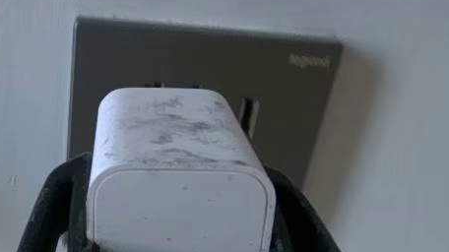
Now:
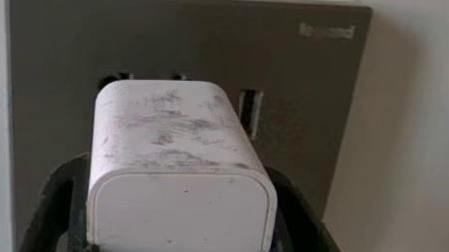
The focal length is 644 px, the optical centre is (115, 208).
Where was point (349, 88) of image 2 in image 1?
[324, 102]
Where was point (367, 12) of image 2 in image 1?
[340, 45]
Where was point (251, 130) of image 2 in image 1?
[249, 131]
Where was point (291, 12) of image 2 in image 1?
[284, 46]
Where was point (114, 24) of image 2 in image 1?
[152, 48]
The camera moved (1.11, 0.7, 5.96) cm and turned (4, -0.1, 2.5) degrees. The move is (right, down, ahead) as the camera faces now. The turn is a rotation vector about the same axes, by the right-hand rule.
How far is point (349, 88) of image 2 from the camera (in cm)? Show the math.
Match in image 1: (324, 102)
Lens distortion: small
With the camera's turn undone = (324, 102) rotated by (-4, 0.1, -2.5) degrees = (319, 139)
Parallax in y = 139 - 88 = 51 px
Pixels from centre = 139 - 208 = -69 px
Depth = (focal length × move down - pixels from centre × move ahead) / parallax = (644 × 0.7 - (-69) × 5.96) / 51 = (450.8 - (-411.24)) / 51 = 862.04 / 51 = 16.9 cm
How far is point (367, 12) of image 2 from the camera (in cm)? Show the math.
Match in image 1: (340, 45)
Lens distortion: small
With the camera's turn undone = (340, 45) rotated by (-4, 0.1, -2.5) degrees = (332, 83)
Parallax in y = 83 - 12 = 71 px
Pixels from centre = 83 - 208 = -125 px
Depth = (focal length × move down - pixels from centre × move ahead) / parallax = (644 × 0.7 - (-125) × 5.96) / 71 = (450.8 - (-745)) / 71 = 1195.8 / 71 = 16.8 cm
